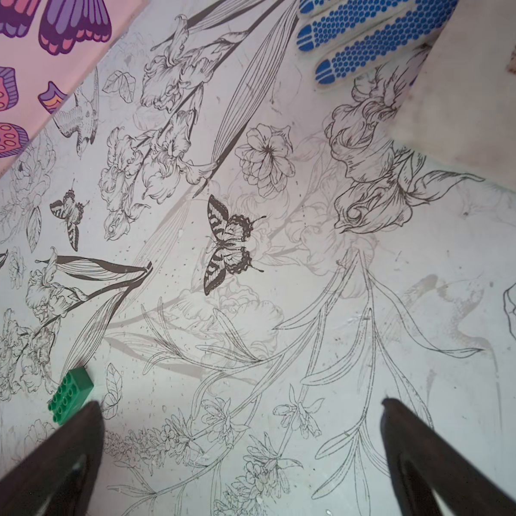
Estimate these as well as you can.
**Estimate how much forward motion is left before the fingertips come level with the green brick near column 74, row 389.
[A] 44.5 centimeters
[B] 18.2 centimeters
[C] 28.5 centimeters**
B

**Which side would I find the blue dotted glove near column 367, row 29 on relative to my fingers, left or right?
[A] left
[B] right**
B

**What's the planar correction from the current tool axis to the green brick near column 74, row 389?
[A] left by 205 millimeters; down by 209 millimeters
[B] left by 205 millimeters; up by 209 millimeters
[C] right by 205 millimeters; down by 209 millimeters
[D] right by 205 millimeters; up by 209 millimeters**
A

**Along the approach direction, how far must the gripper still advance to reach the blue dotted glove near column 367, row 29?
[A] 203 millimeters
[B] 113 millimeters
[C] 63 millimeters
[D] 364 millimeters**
A

